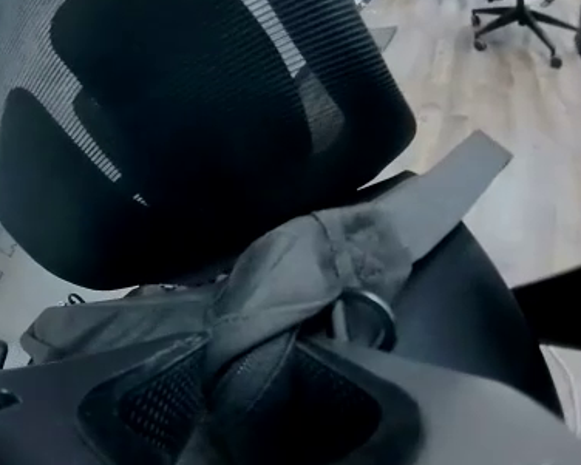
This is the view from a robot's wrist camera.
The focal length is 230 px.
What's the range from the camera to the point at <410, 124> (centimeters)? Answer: 19.4
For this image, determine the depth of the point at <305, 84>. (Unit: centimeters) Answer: 14.4
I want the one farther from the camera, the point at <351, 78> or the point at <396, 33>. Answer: point at <396, 33>
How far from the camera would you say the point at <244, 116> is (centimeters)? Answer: 15.0
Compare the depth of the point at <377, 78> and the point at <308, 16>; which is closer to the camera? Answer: point at <308, 16>
